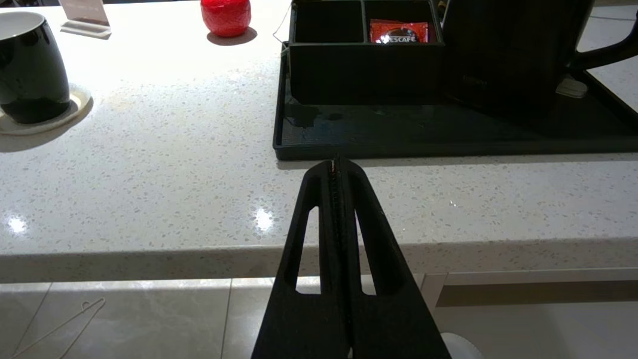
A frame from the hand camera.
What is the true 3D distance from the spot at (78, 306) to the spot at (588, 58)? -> 136.8 cm
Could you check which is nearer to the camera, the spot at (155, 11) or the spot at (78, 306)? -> The spot at (155, 11)
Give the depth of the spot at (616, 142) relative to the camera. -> 35.5 cm
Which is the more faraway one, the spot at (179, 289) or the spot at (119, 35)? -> The spot at (179, 289)
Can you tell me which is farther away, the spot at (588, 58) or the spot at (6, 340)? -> The spot at (6, 340)
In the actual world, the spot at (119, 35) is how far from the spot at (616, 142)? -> 63.5 cm
